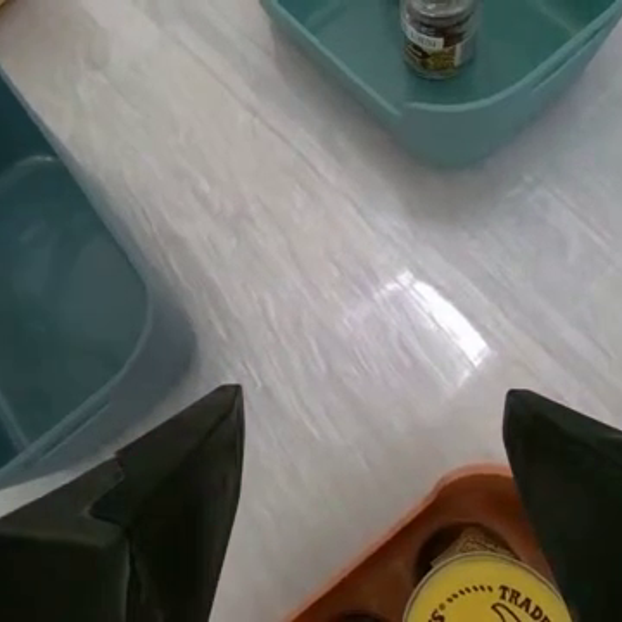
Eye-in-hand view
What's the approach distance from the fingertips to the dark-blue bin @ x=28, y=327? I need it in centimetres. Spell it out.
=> Twenty-one centimetres
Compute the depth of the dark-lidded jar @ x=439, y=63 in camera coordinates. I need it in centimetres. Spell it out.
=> Thirty centimetres
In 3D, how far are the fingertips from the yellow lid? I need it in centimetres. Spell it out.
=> Nine centimetres
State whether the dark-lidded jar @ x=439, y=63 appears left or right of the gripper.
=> Right
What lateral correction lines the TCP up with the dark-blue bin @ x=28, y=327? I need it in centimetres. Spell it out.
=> Nineteen centimetres to the left
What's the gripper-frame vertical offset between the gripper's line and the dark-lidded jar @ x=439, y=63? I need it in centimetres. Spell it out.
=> Eight centimetres up
